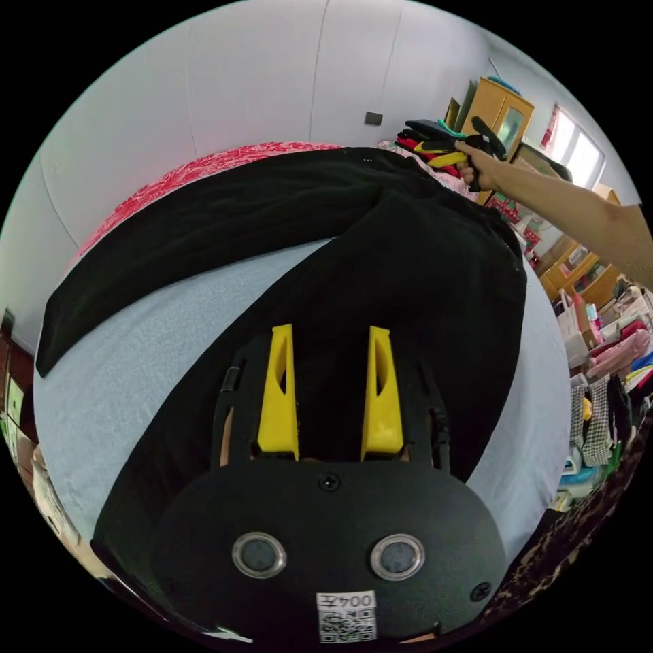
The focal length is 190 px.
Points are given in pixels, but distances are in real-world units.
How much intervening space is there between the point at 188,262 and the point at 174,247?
54 millimetres

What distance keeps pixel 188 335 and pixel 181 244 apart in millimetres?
187

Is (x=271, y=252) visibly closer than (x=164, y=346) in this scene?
No

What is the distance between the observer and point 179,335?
0.22 m

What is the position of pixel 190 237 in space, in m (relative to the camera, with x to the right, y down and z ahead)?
(-0.251, -0.172, 0.272)

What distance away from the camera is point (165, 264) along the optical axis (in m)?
0.25

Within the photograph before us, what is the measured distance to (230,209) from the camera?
30.7 cm

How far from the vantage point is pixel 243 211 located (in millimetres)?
307

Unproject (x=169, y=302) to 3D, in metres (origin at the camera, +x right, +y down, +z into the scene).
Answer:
(-0.250, -0.047, 0.238)

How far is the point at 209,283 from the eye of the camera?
0.26m

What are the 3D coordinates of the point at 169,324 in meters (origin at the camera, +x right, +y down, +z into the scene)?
(-0.231, -0.011, 0.224)

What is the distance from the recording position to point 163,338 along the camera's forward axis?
215 millimetres

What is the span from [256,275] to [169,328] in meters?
0.15

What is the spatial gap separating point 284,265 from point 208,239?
0.16m

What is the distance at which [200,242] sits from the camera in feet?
0.90

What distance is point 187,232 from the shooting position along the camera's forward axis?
28.1 cm

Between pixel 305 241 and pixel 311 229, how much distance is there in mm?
24

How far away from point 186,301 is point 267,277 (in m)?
0.13

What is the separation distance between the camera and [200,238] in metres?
0.27

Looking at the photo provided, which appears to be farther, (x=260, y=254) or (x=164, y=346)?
(x=260, y=254)
